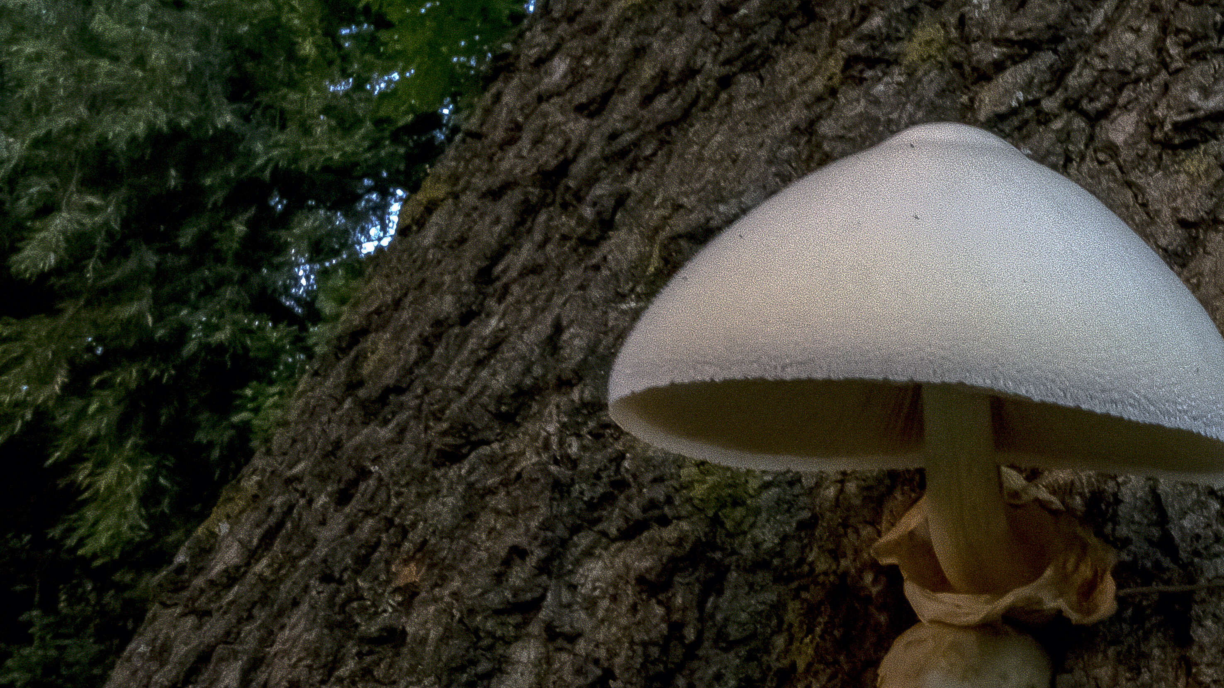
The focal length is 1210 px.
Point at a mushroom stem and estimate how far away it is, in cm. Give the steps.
Position in the image: (969, 495)
Opposite edges: (944, 385), (991, 594)
Span in pixels = √((991 - 944)² + (594 - 385)²) = 214 px
Physical span ≈ 4.9 cm
Depth = focal length · physical span / span in pixels = 1210 · 4.9 / 214 = 27.7 cm
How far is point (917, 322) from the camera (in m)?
0.213
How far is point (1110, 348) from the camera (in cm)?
21.9
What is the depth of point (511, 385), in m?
0.355
